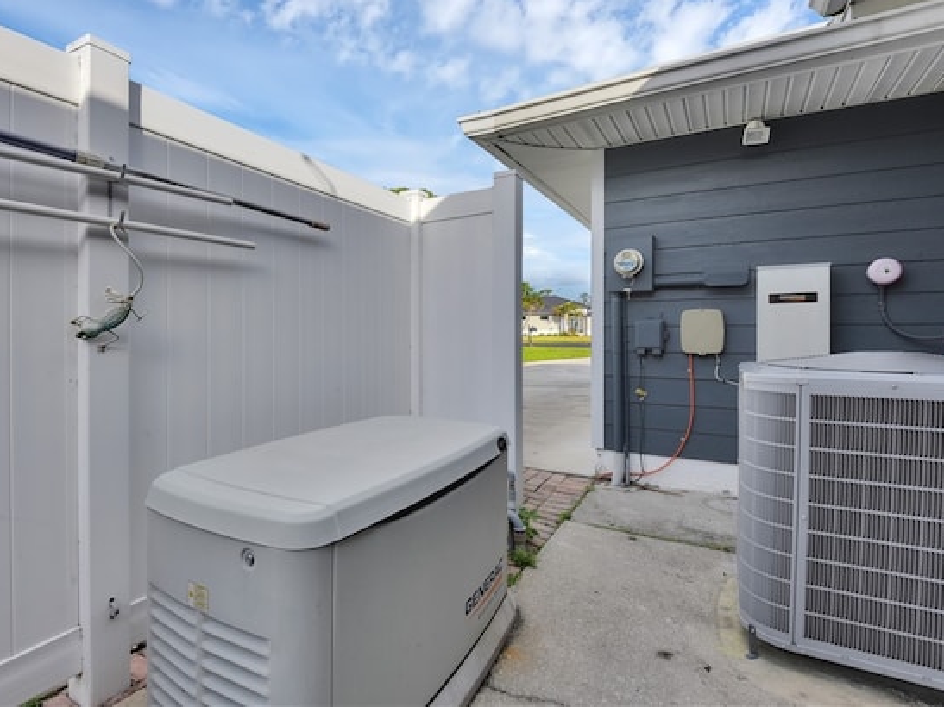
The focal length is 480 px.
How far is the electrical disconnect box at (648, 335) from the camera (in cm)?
367.5
